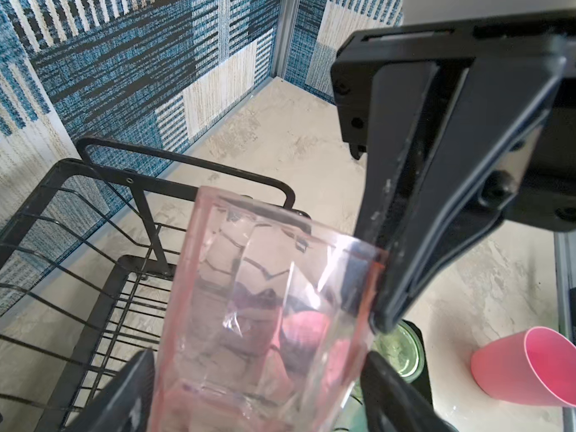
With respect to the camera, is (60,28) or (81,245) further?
(81,245)

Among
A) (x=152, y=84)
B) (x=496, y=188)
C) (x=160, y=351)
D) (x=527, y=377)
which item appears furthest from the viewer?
(x=152, y=84)

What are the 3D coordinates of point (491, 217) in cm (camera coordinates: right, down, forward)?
(7.7, 0.0, 11.7)

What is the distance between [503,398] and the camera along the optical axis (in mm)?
423

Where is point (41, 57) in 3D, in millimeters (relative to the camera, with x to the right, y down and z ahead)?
(-261, -157, 263)

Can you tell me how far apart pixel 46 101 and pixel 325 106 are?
0.588 metres

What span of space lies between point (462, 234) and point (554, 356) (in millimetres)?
431

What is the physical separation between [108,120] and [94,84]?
5.3 centimetres

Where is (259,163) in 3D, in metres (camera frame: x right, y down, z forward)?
(-0.064, -0.103, 0.574)

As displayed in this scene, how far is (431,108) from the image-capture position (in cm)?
10.3

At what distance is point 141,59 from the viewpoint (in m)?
0.378

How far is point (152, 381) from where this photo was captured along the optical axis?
8.8cm

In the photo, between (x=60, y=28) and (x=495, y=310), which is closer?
(x=60, y=28)

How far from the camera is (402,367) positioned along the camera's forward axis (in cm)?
31.9

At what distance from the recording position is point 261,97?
2.246 feet

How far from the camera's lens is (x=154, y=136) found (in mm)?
476

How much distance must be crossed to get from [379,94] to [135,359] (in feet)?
0.386

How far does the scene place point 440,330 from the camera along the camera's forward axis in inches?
18.72

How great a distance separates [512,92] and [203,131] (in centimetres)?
60.0

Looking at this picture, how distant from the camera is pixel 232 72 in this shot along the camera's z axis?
0.604 m

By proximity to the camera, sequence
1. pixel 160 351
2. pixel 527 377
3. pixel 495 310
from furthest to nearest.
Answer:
pixel 495 310 → pixel 527 377 → pixel 160 351
